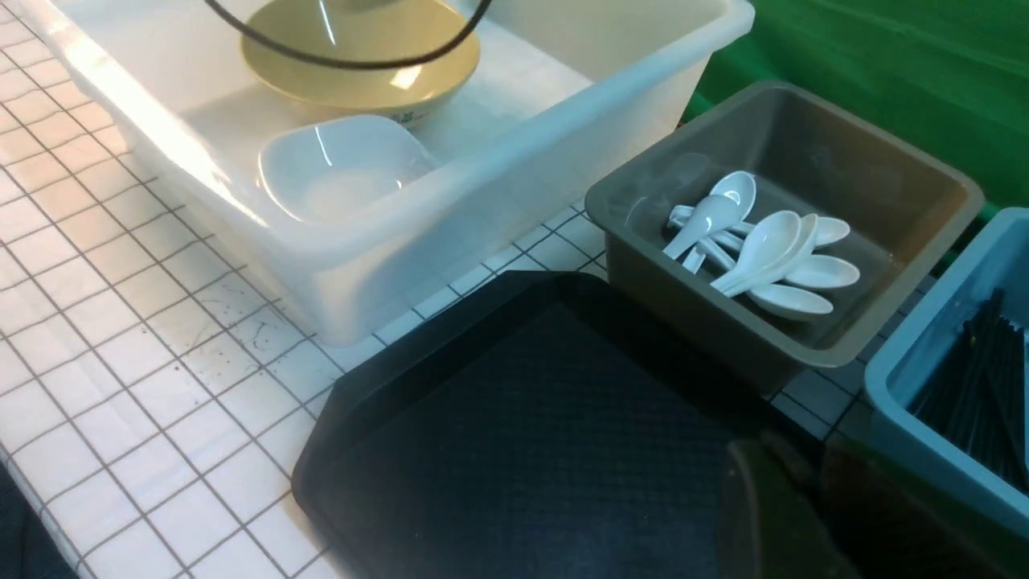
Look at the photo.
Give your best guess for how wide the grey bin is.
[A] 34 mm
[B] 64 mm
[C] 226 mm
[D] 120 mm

[C]

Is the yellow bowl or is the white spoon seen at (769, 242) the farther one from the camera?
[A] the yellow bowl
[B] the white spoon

[A]

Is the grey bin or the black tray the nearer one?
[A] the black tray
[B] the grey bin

[A]

